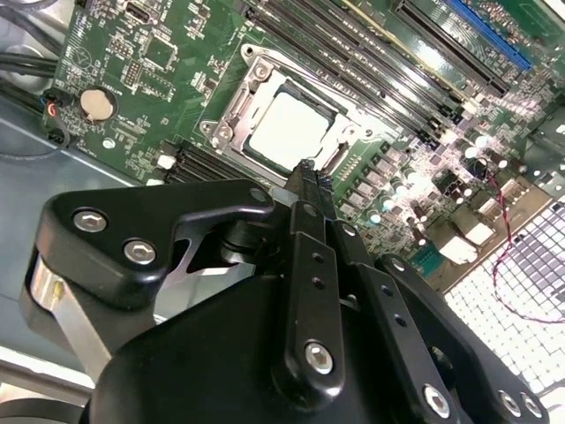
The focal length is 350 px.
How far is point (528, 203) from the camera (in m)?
0.237
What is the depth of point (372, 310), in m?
0.085
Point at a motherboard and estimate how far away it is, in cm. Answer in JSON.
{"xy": [415, 101], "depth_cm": 22.4}
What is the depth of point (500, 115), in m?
0.232
